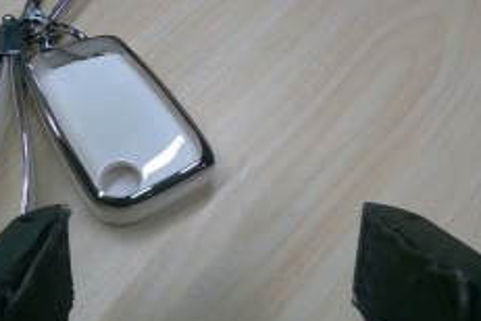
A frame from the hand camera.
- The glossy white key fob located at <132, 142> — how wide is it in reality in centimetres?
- I'd say 4.1 cm.
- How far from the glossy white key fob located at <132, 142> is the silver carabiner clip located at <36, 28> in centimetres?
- Roughly 6.3 cm.
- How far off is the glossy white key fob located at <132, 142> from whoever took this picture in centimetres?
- Its depth is about 14.0 cm.
